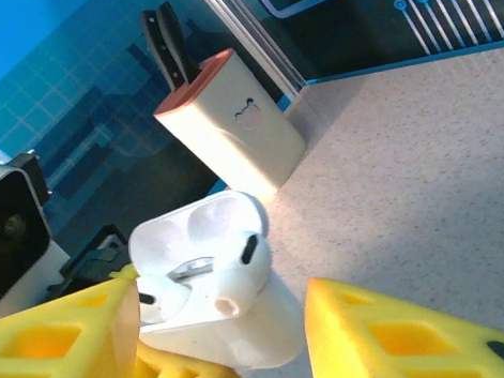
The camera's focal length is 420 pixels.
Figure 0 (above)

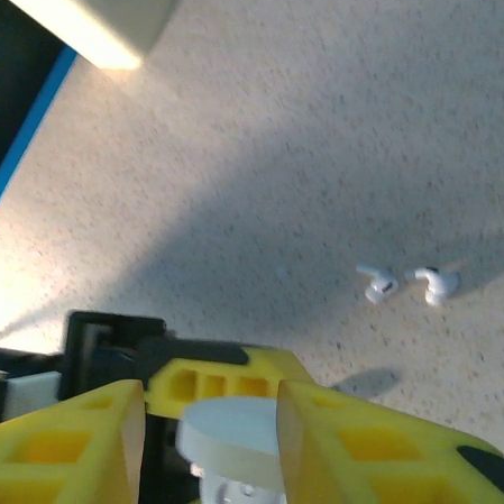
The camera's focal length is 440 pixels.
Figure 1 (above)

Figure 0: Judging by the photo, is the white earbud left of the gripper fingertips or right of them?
Left.
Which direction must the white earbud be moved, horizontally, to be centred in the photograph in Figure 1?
Left.
